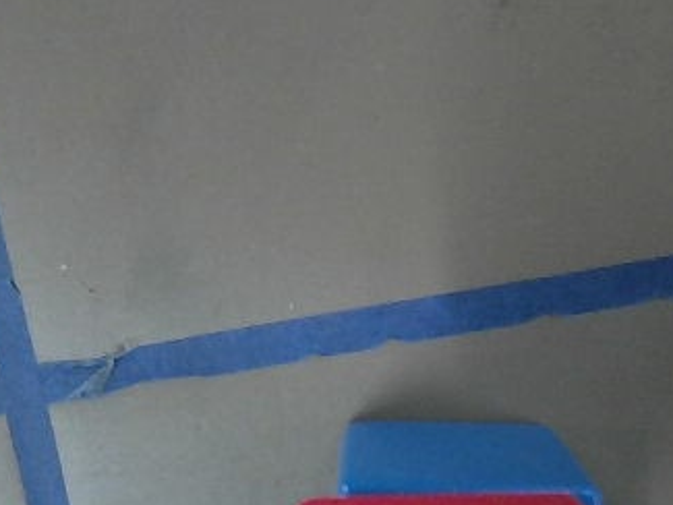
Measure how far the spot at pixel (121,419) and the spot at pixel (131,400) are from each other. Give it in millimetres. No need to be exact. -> 5 mm
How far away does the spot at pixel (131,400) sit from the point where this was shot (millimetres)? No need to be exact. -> 224 mm
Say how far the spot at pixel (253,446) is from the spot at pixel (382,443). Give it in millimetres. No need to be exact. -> 36 mm
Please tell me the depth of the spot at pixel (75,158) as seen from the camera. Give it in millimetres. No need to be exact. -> 221 mm
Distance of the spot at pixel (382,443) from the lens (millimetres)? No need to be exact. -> 204 mm
